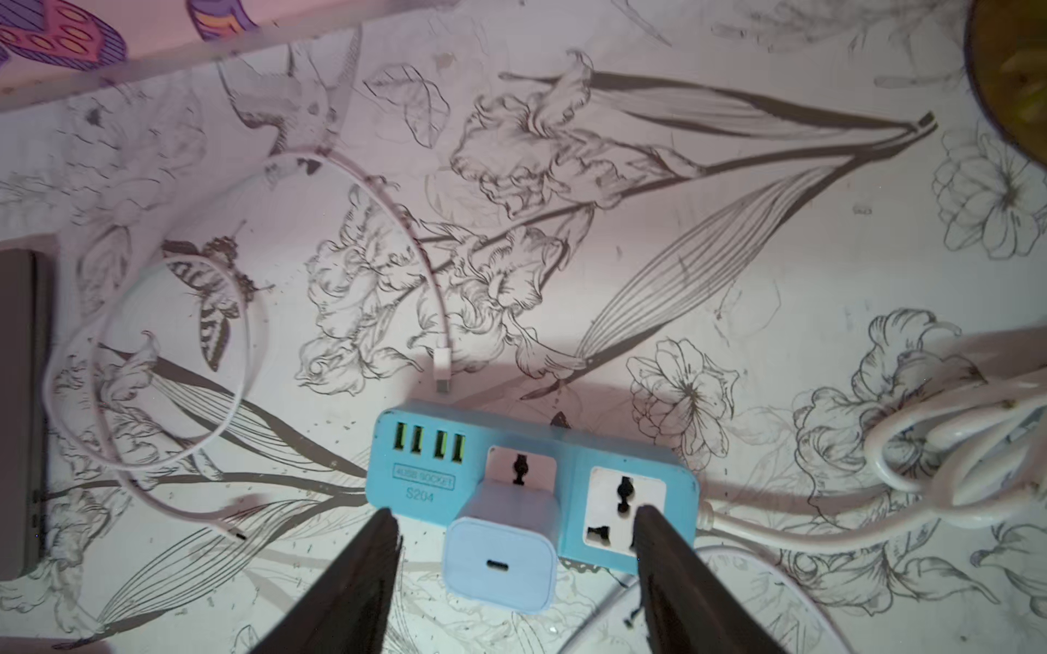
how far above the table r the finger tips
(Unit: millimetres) 113 mm.
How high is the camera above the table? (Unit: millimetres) 211 mm.
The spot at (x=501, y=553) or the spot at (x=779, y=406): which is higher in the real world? The spot at (x=501, y=553).
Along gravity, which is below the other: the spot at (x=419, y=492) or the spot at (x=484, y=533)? The spot at (x=419, y=492).
